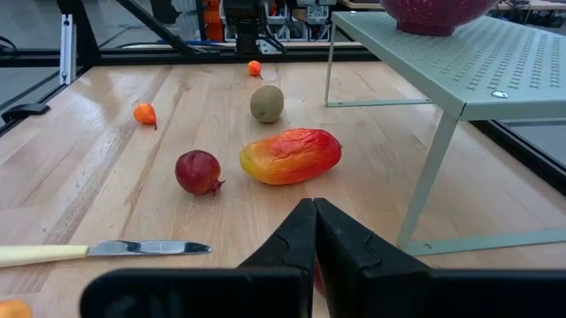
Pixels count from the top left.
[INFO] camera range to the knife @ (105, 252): 25.6cm
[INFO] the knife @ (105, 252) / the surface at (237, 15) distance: 55.9cm
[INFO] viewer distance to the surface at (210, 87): 57.6cm
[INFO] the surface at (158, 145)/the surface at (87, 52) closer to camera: the surface at (158, 145)
